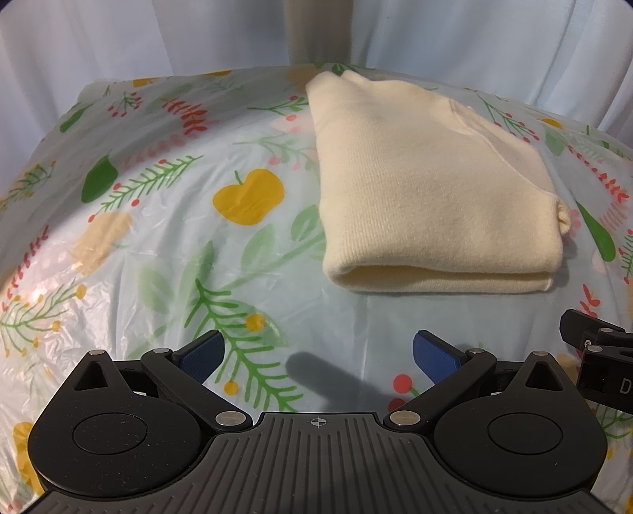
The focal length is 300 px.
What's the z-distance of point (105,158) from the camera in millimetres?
299 millimetres
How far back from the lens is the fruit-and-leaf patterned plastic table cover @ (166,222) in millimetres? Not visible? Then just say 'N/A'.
239 millimetres
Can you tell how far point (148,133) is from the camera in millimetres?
314 millimetres
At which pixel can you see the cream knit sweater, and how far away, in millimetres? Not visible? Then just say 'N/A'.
(419,190), 178 millimetres
